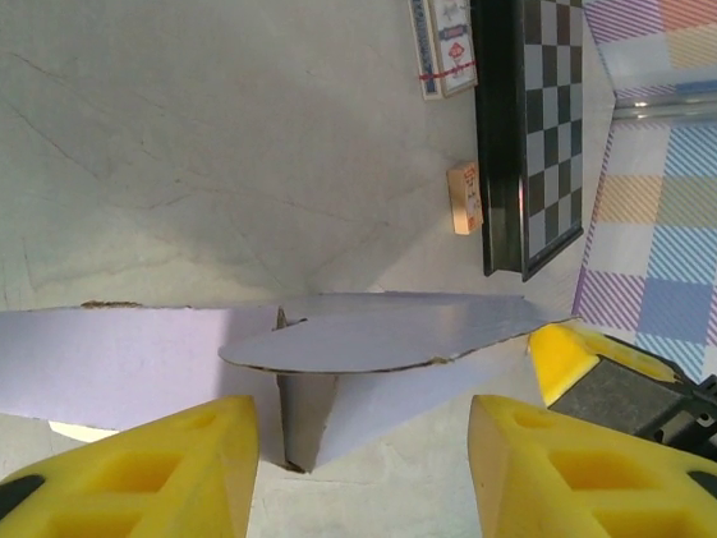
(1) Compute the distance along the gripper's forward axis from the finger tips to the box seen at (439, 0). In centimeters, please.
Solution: 34.4
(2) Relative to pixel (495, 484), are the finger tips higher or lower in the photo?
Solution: higher
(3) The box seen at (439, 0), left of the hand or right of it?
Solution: right
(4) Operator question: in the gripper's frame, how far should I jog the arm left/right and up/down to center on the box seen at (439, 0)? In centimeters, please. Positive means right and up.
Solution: (6.0, 6.5)
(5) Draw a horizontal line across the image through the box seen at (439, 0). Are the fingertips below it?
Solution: yes
